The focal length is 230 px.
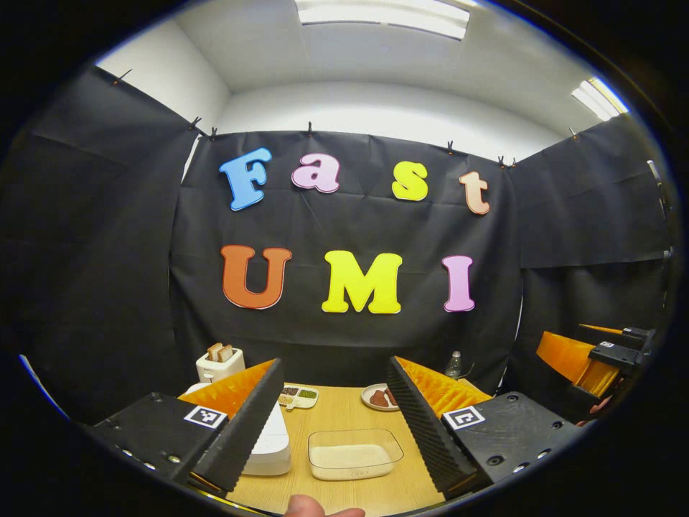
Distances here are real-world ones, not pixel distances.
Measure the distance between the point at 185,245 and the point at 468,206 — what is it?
1328 mm

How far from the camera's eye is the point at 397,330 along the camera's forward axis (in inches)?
36.01

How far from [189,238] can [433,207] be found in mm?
1143

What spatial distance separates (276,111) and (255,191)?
915 mm

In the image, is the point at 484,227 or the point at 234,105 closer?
the point at 484,227

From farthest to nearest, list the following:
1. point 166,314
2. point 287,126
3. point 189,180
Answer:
point 287,126
point 189,180
point 166,314

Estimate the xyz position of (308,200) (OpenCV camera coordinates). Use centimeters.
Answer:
(-16.1, -29.2, 98.0)

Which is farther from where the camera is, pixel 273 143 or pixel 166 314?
pixel 273 143

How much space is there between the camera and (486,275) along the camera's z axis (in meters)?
0.897

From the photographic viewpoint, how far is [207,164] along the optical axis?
921 mm

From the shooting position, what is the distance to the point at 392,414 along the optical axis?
1.864 feet

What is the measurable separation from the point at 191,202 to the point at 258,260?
0.478m

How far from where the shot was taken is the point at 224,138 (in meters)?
0.943

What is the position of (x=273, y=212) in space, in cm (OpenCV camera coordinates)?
(-31.3, -23.0, 96.1)

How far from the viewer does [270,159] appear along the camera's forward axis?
0.969m

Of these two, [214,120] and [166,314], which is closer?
[166,314]

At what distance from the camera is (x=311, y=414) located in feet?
1.858

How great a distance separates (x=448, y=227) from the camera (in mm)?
959

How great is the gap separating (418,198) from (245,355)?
3.649 feet

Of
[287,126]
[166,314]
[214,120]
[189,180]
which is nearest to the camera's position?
[166,314]

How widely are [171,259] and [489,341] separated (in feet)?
4.917

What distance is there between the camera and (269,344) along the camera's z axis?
0.858m

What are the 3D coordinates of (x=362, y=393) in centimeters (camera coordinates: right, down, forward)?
(6.3, 55.0, 68.6)
